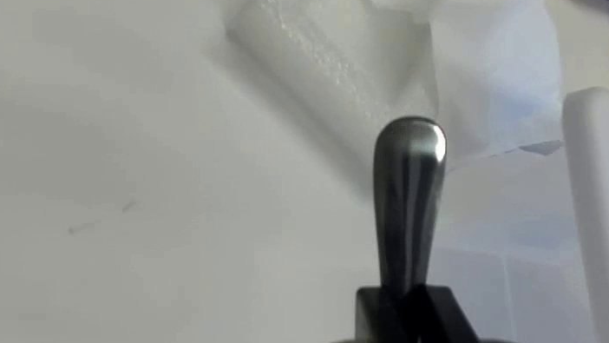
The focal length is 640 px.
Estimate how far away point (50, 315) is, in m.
0.233
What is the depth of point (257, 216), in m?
0.302
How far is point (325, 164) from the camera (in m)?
0.339
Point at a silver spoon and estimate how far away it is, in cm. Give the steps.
Pixel: (409, 197)
Edge pixels: (402, 297), (412, 116)
Apparent size = sqrt((412 - 402)**2 + (297 - 116)**2) = 181 px
True size ~ 4.8 cm
Depth = focal length * true size / apparent size = 640 * 4.8 / 181 = 17.0 cm
